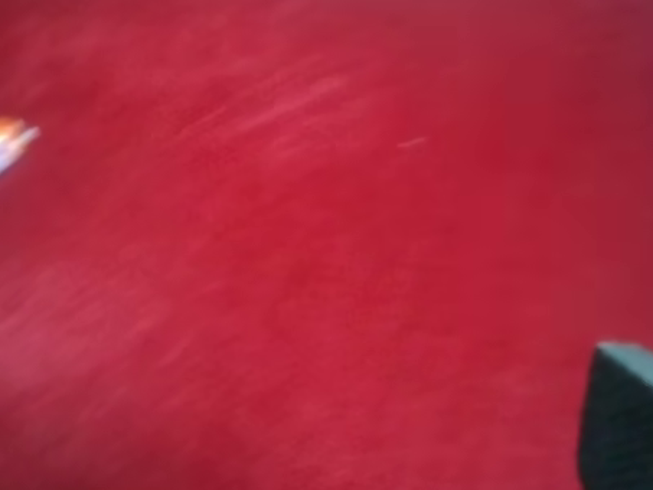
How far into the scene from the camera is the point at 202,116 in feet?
1.672

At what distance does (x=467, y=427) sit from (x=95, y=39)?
32.9 cm

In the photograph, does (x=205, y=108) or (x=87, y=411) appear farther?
(x=205, y=108)

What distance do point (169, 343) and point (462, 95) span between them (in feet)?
0.741

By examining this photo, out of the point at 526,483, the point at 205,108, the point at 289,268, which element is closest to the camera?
the point at 526,483

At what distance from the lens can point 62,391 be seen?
0.408 m

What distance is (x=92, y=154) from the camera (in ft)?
1.615

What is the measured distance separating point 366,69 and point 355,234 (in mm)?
122

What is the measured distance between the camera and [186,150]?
0.494 m

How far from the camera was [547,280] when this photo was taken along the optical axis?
0.445 m

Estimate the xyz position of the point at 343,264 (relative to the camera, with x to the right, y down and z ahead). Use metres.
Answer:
(0.009, 0.010, 0.449)

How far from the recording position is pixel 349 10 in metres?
0.562

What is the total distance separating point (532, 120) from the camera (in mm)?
507

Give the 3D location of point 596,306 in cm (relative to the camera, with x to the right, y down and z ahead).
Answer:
(13.0, 2.9, 43.6)

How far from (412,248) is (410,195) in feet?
0.114

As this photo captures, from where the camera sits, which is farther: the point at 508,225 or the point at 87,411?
the point at 508,225

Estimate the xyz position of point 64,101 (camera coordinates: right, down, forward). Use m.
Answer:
(-0.155, -0.085, 0.516)

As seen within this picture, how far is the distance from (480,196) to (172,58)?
207 mm

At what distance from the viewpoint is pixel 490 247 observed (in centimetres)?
45.6

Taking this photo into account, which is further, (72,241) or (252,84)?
(252,84)

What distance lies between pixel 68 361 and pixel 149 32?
23.2 cm

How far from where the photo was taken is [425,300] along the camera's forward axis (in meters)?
0.437

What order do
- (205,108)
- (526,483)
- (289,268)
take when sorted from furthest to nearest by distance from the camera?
1. (205,108)
2. (289,268)
3. (526,483)
